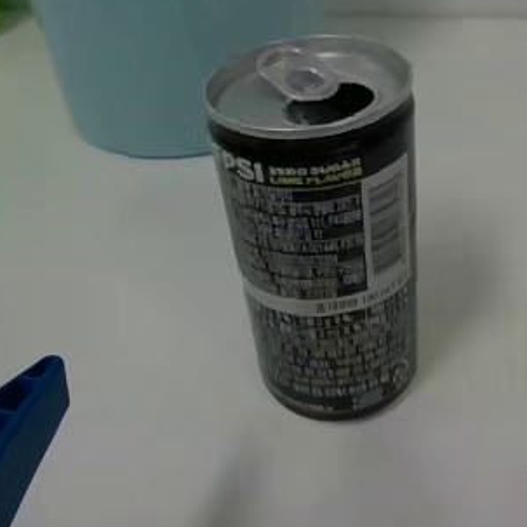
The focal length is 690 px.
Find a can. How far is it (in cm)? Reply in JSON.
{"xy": [313, 232], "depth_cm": 16.1}
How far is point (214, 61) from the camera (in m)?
0.321
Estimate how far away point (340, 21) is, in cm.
47.8
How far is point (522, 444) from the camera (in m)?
0.194
